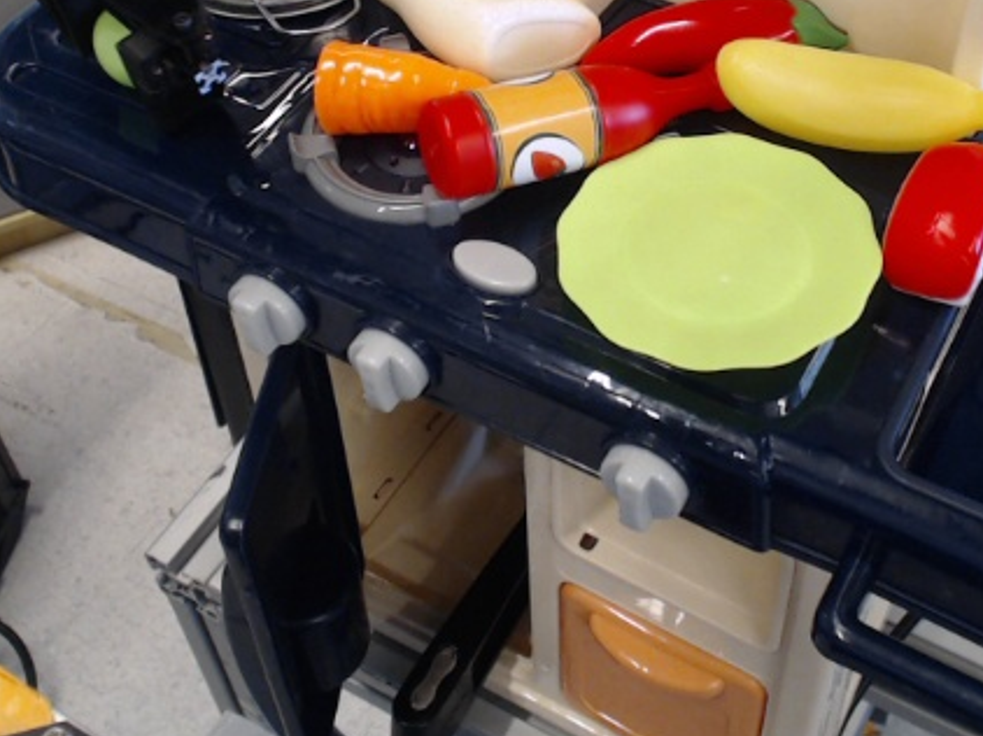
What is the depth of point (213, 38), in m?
0.47
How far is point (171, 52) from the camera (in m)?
0.45
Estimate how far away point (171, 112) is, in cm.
47.8
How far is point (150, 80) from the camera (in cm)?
45.8
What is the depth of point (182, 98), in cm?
48.7
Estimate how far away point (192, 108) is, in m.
0.49
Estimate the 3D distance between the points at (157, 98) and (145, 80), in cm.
0.9
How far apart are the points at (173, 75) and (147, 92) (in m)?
0.02
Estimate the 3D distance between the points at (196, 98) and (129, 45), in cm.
4.3
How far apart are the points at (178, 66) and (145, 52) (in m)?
0.01
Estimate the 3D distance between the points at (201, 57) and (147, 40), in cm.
1.8
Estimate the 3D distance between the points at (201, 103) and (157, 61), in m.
0.05
